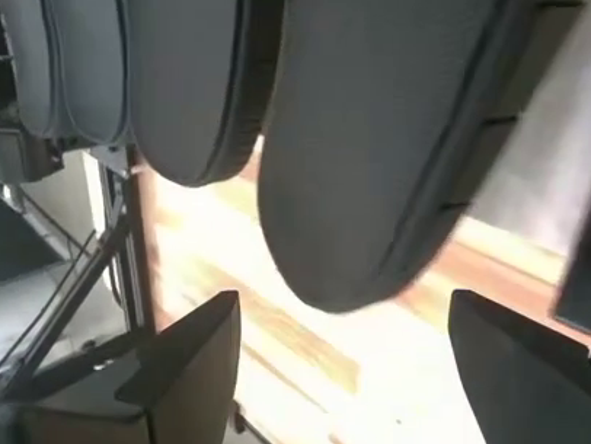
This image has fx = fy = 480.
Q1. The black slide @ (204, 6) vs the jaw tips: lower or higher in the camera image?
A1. Higher

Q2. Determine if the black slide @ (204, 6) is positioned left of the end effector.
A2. Yes

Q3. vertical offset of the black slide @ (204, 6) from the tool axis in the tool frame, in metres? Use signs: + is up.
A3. 0.071

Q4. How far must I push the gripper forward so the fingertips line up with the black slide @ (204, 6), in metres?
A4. 0.093

